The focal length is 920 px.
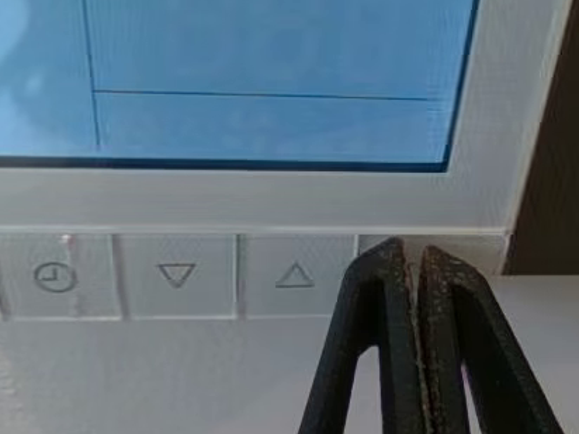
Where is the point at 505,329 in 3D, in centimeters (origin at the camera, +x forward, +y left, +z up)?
(10.9, -2.6, -1.4)

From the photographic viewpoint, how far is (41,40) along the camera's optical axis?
10.2 cm

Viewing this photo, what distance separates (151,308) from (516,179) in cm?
5.1

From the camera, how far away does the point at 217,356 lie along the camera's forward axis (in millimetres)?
155

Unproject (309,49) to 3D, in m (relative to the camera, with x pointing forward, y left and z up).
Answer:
(0.105, -0.002, 0.019)

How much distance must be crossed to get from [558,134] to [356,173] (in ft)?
0.086

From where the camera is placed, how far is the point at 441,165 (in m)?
0.114

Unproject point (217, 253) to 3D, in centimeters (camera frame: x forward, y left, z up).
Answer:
(12.0, 0.9, -0.5)

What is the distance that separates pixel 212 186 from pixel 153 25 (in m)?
0.021

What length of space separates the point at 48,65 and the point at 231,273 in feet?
0.117

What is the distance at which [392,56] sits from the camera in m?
0.106

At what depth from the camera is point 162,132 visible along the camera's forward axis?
0.110 m

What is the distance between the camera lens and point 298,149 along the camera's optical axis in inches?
4.40

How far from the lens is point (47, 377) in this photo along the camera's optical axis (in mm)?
156

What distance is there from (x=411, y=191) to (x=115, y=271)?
0.040 meters

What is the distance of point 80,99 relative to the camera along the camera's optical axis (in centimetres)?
10.7

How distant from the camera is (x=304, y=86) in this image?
107mm

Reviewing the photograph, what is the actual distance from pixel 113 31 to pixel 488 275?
5.9cm
